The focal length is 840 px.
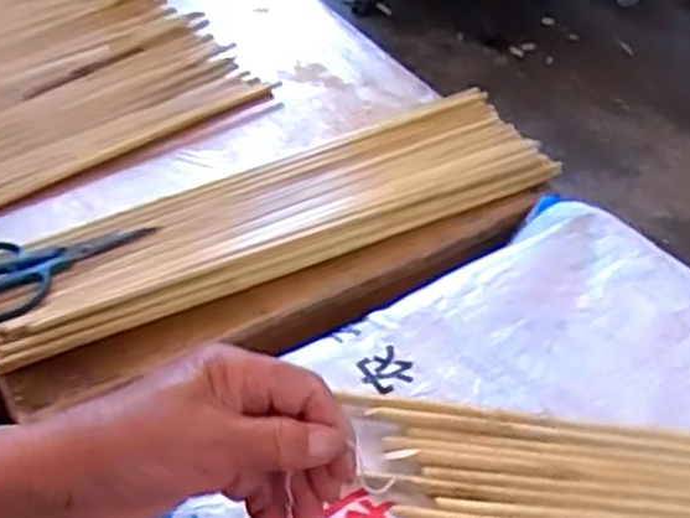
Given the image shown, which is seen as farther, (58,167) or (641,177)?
(641,177)

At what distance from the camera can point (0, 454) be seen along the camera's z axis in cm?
31.8

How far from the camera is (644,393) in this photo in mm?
589

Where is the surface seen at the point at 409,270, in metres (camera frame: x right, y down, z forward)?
(0.059, 0.011, 0.768)

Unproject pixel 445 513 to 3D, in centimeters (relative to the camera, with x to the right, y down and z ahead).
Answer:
(6.2, 15.8, 52.3)

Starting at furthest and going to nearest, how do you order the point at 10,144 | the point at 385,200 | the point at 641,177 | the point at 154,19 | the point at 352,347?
the point at 641,177 → the point at 154,19 → the point at 10,144 → the point at 385,200 → the point at 352,347

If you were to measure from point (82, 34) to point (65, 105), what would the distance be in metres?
0.14

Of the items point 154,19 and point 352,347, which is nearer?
point 352,347

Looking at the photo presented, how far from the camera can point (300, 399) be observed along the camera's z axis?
0.35 m

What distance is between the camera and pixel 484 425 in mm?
566

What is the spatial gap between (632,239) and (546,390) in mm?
186

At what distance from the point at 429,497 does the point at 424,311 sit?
6.21 inches

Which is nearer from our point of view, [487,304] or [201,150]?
[487,304]

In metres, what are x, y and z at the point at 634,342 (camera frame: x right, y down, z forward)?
(0.216, 0.062, 0.623)

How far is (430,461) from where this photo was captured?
54.9 cm

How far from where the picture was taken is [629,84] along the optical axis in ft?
4.35

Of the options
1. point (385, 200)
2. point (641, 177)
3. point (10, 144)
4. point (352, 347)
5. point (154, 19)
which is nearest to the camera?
point (352, 347)

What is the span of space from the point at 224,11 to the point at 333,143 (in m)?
0.30

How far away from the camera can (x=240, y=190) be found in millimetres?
815

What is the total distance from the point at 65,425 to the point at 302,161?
21.68 inches

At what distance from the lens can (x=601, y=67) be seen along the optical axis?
52.45 inches

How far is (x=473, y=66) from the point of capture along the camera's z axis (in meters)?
1.40

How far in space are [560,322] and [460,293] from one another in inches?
3.13
